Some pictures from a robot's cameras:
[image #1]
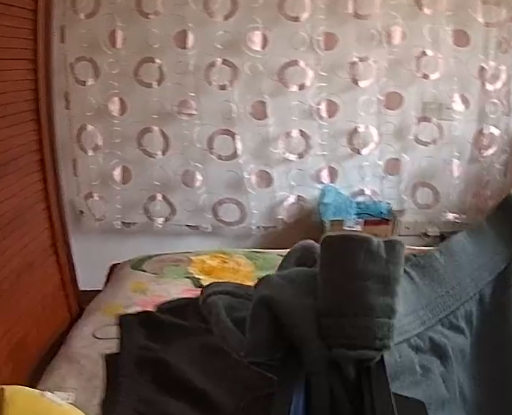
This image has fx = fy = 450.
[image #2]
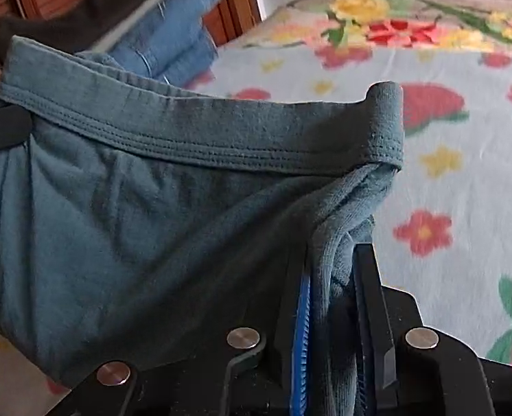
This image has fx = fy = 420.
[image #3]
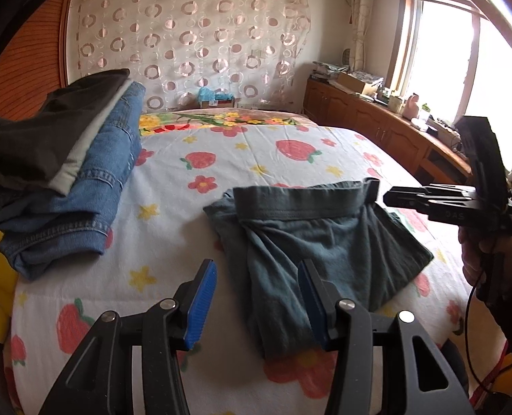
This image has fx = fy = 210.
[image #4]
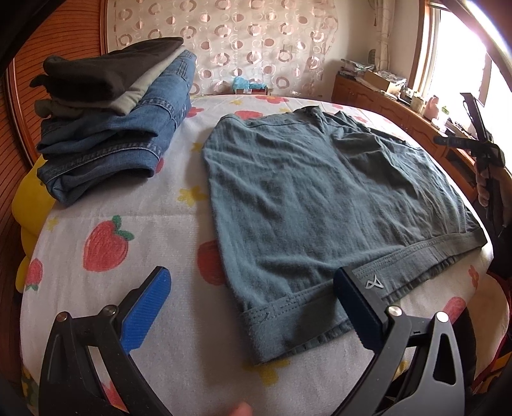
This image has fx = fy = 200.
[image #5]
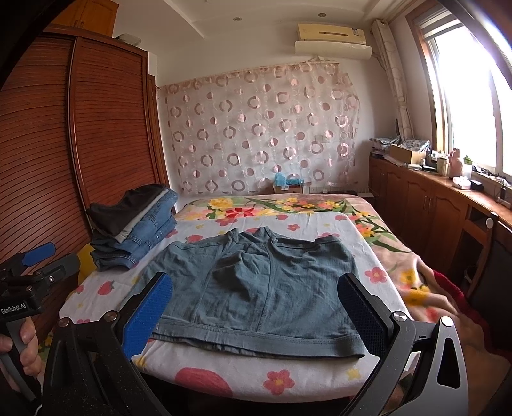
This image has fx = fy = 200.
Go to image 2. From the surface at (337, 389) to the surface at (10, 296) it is 15 cm.
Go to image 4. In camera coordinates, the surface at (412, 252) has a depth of 13 cm.
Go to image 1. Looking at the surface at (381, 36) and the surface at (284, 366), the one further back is the surface at (381, 36).
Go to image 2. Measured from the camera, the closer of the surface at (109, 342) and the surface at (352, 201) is the surface at (352, 201).
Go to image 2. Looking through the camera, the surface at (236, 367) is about 8 cm away.
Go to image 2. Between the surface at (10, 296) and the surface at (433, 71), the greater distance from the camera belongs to the surface at (433, 71).
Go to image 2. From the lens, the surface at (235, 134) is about 17 cm away.
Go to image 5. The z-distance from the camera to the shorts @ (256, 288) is 25 cm.
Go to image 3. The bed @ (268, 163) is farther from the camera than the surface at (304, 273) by 21 cm.
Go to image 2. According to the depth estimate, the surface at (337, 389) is 10 cm from the camera.
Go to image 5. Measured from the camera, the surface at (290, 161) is 217 cm away.
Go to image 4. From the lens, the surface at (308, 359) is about 9 cm away.
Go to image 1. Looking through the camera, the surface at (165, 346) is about 28 cm away.
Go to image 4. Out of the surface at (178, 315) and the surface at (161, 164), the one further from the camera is the surface at (161, 164).
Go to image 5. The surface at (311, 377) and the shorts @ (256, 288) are 13 cm apart.
